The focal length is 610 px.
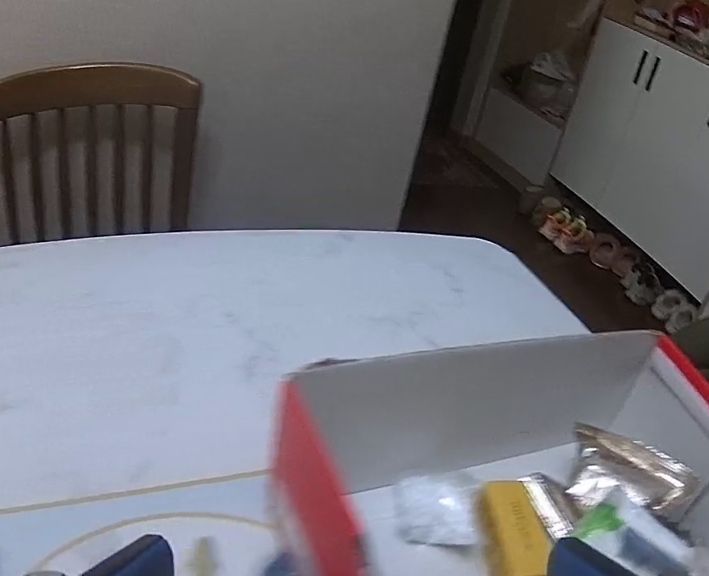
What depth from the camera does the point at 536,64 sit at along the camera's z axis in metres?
2.73

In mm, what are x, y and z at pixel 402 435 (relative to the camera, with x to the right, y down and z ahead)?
(28, 86, 352)

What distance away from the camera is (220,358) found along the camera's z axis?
17.74 inches

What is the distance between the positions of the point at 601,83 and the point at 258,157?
1.70m

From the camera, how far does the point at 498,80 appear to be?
2967 mm

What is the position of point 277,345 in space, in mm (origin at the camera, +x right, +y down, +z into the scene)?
(-60, 44, 475)

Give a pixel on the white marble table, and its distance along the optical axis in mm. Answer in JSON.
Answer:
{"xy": [66, 350], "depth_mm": 429}

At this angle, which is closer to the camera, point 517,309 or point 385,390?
point 385,390

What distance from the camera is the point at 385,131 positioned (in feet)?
4.51

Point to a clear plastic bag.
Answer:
(436, 510)

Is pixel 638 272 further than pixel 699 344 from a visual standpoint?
Yes

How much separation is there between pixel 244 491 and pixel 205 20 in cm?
98.7

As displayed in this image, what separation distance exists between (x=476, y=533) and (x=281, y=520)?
11.7 cm

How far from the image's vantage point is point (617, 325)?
207.1 cm

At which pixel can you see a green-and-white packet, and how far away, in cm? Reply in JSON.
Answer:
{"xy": [641, 539], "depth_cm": 29.5}

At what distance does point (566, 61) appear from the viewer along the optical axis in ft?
8.61

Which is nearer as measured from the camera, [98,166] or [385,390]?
[385,390]

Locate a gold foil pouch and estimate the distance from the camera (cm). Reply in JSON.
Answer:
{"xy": [633, 469], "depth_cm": 35.5}

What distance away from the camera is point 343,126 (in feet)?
4.35

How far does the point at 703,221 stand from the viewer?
1929mm

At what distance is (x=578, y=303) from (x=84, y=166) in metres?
1.71

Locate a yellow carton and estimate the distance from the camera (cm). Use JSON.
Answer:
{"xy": [514, 539], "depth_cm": 32.1}
